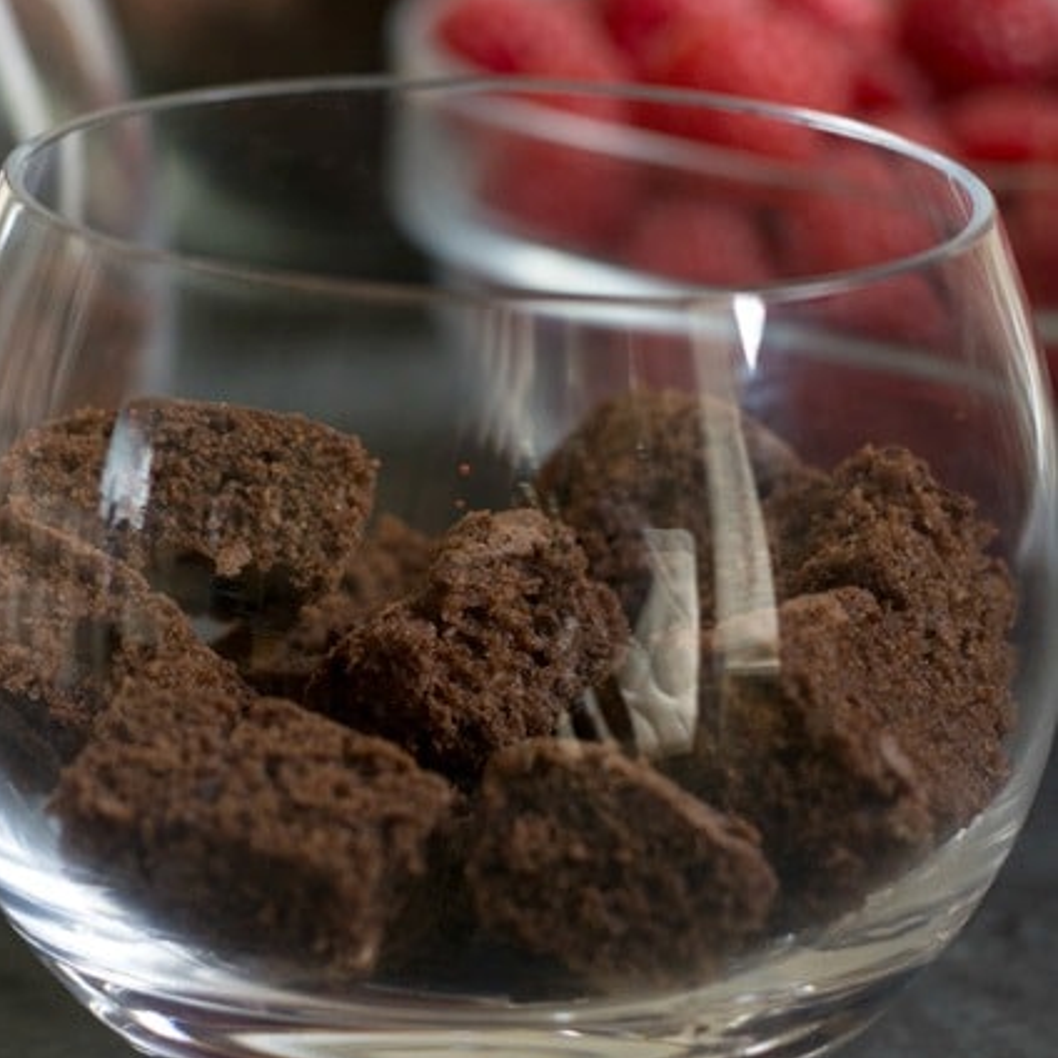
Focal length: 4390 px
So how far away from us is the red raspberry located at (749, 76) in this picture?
roughly 454 millimetres

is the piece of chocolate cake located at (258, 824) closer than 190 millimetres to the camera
no

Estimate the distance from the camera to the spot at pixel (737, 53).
roughly 456 millimetres

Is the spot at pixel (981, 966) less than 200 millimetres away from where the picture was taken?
no

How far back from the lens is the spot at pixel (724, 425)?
roughly 312 millimetres

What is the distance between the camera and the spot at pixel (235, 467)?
roughly 314 millimetres

